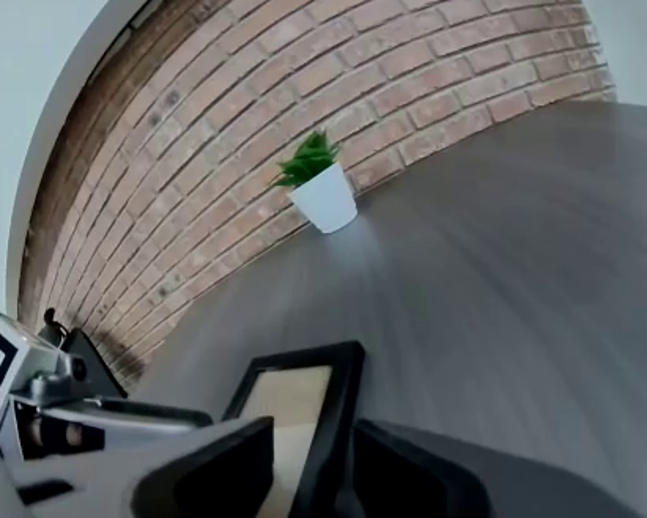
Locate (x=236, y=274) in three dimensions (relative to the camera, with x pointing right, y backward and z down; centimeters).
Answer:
(-23.4, -62.5, 3.8)

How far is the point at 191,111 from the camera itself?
1.611 feet

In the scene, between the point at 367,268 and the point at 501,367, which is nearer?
the point at 501,367

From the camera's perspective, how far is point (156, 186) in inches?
22.38

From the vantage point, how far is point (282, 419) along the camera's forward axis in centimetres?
13.7

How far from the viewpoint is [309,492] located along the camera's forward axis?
8.5cm

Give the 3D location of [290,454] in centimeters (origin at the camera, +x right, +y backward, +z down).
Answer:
(-2.0, -11.4, 11.8)

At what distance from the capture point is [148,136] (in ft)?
1.68

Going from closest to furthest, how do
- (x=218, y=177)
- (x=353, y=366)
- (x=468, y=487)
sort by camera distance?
(x=468, y=487)
(x=353, y=366)
(x=218, y=177)

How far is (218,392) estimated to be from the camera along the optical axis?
0.726 ft

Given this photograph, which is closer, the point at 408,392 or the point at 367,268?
the point at 408,392

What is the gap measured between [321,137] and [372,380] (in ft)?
1.17

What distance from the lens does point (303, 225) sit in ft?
1.99

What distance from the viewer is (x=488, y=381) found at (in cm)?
9.8

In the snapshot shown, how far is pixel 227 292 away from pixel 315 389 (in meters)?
0.46

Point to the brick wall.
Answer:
(299,48)

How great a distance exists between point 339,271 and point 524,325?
0.693 feet

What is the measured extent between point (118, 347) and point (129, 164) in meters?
0.89
